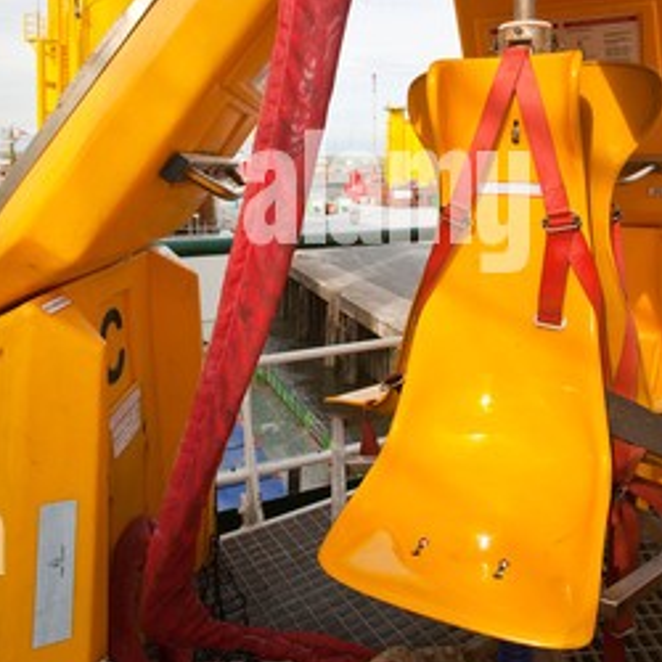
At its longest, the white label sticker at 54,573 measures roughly 22 cm.
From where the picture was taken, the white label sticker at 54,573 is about 112 cm away.
